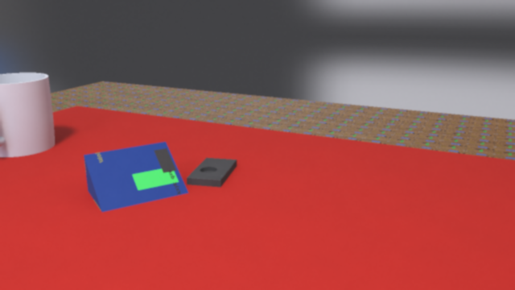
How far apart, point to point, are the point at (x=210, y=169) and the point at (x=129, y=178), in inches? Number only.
4
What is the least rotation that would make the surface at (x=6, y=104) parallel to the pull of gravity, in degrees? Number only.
1
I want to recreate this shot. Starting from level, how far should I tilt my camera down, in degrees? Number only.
17
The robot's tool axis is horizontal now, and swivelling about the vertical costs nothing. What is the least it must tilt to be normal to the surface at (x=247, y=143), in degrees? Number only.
90
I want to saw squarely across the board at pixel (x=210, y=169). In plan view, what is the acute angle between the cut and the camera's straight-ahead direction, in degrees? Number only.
78
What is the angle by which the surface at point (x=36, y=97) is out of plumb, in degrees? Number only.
1
